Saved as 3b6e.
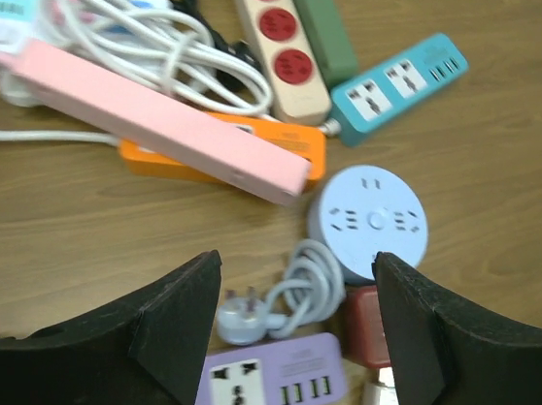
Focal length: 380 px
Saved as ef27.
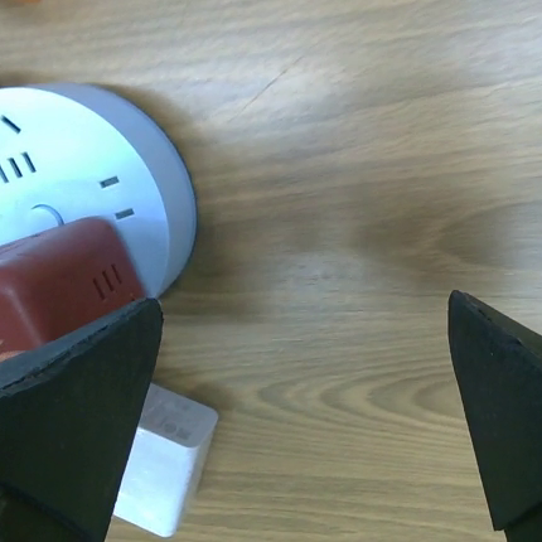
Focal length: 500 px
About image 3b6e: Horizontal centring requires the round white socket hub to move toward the left.
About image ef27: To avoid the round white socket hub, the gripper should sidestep right.
